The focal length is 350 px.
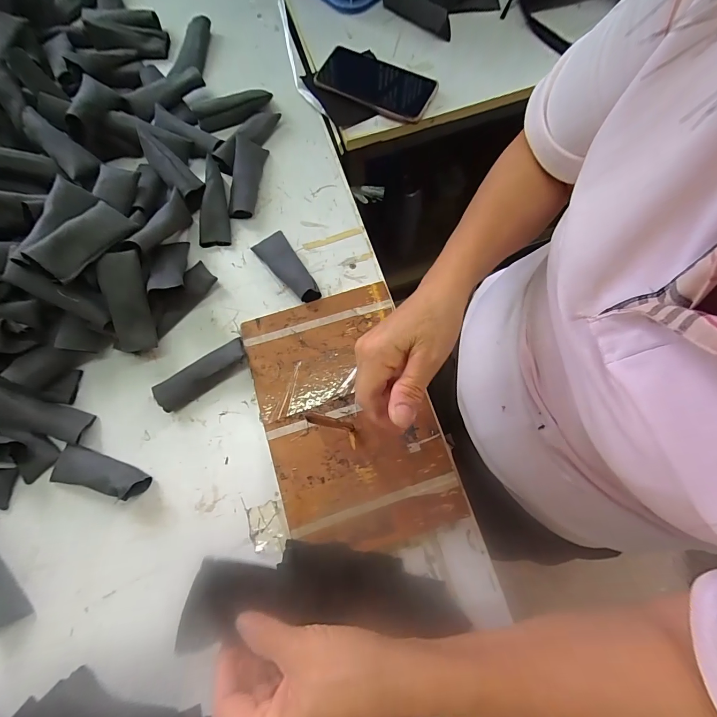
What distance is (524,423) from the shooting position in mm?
327

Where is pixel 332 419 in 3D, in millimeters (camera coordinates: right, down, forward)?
(-29, 66, 377)

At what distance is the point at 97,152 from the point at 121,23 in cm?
20.1

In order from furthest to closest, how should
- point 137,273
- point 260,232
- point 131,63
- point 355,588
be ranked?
point 131,63 → point 260,232 → point 137,273 → point 355,588

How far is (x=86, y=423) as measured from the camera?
38.7 cm

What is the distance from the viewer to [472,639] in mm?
226

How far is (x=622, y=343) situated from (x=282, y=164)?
1.479 ft

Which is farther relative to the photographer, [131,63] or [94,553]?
[131,63]

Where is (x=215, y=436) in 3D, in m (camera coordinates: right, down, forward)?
(-0.159, 0.087, 0.388)

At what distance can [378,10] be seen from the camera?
0.528 meters

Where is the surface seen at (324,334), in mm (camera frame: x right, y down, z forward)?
(-39, -28, 401)

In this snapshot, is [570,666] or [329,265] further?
[329,265]

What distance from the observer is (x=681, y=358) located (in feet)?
0.618

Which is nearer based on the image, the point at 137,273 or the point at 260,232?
the point at 137,273

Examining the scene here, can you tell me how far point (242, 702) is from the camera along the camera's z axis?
19.9cm

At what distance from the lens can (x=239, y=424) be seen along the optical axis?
1.283ft

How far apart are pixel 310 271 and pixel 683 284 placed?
0.348 meters

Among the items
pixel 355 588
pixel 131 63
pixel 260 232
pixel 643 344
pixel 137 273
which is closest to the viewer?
pixel 643 344

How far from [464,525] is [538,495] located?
8.2 cm

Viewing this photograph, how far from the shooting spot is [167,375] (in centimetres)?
40.3

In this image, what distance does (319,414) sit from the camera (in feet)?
1.244

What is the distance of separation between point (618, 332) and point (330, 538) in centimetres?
30.3

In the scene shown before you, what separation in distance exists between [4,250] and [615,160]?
20.72 inches
